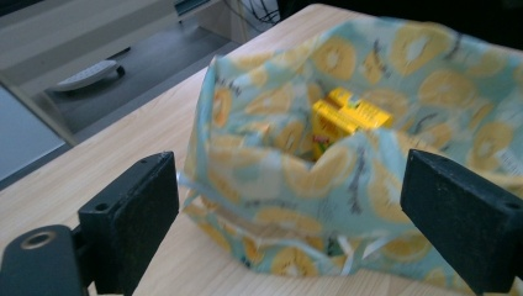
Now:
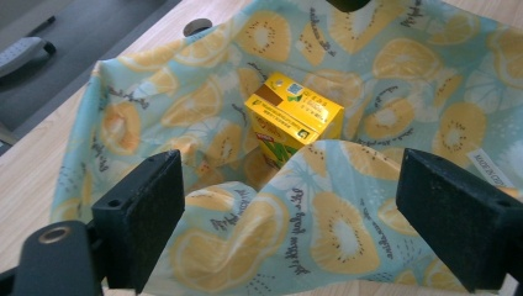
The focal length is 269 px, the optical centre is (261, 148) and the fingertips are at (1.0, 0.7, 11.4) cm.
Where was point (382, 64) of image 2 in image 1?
[426, 91]
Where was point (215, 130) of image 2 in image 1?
[285, 122]
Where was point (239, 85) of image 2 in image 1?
[307, 95]
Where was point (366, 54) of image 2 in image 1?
[415, 79]
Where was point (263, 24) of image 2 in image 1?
[336, 49]
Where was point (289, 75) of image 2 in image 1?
[349, 90]
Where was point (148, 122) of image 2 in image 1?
[236, 107]
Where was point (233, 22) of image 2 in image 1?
[316, 43]
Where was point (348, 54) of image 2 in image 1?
[400, 77]
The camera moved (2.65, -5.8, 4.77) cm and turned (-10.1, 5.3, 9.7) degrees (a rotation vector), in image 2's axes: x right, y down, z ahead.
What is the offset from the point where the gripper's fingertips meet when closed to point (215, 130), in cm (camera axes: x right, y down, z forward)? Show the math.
In image 1: (285, 122)
Lens distortion: small
Corrected for the turn = (285, 122) rotated by (10.1, -5.3, -9.7) degrees = (252, 71)
Disparity in y = 71 − 130 = -59 px
Pixels from centre = 71 − 148 = -77 px
Depth = (focal length × move down − pixels from centre × move ahead) ÷ disparity = (269 × (-5.8) − (-77) × 4.77) ÷ (-59) = (-1560.2 − (-367.29)) ÷ (-59) = -1192.91 ÷ (-59) = 20.2 cm
Right of the camera = (x − centre x) × depth ÷ focal length = (215 − 261) × 20.2 ÷ 269 = -3.5 cm
Down from the camera = (y − centre y) × depth ÷ focal length = (130 − 148) × 20.2 ÷ 269 = -1.4 cm
From the fingertips = (right, down, depth) − fingertips = (-3.5, -1.4, 20.2) − (1.0, 0.7, 11.4) = (-4.5, -2.1, 8.8) cm
Between the fingers? no
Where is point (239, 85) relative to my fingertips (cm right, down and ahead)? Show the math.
In image 1: (307, 95)
Lens distortion: small
Corrected for the turn = (307, 95) rotated by (10.1, -5.3, -9.7) degrees = (269, 39)
Disparity in y = 39 − 85 = -46 px
Pixels from centre = 39 − 148 = -109 px
Depth = (focal length × move down − pixels from centre × move ahead) ÷ disparity = (269 × (-5.8) − (-109) × 4.77) ÷ (-46) = (-1560.2 − (-519.93)) ÷ (-46) = -1040.27 ÷ (-46) = 22.6 cm
Right of the camera = (x − centre x) × depth ÷ focal length = (239 − 261) × 22.6 ÷ 269 = -1.8 cm
Down from the camera = (y − centre y) × depth ÷ focal length = (85 − 148) × 22.6 ÷ 269 = -5.3 cm
From the fingertips = (right, down, depth) − fingertips = (-1.8, -5.3, 22.6) − (1.0, 0.7, 11.4) = (-2.8, -6.0, 11.2) cm
Between the fingers? no
